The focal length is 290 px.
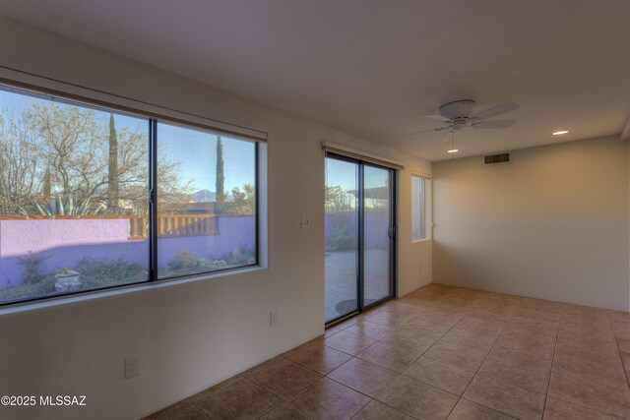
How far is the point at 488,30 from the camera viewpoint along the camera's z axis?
5.15 feet

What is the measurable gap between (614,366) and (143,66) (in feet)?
14.6

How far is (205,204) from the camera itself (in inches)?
93.0

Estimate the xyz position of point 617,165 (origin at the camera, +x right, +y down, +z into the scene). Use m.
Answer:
(3.99, -0.58, 3.77)

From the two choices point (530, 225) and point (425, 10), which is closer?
point (425, 10)

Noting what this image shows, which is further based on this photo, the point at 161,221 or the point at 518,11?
the point at 161,221

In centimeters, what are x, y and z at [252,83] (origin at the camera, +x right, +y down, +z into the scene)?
(-48, -98, 221)

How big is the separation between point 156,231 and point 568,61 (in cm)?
303

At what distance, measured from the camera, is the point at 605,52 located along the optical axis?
1771 mm

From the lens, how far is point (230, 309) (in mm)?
2379

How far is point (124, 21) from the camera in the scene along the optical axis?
1.49m

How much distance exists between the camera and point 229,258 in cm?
253

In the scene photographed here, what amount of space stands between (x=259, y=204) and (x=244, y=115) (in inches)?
31.5

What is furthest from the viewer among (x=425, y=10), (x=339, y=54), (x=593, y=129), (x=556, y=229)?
(x=556, y=229)

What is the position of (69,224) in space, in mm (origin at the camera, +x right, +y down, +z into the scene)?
(-1486, 89, 1733)

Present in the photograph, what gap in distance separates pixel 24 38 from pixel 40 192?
32.0 inches

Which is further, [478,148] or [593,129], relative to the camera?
[478,148]

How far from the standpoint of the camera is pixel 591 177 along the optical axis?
13.0 ft

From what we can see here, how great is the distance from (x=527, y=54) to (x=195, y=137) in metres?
2.38

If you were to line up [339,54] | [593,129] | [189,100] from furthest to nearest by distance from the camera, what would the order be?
1. [593,129]
2. [189,100]
3. [339,54]

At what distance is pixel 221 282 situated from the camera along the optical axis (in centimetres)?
232

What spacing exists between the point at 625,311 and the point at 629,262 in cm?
65

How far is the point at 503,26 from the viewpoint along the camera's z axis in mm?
1527
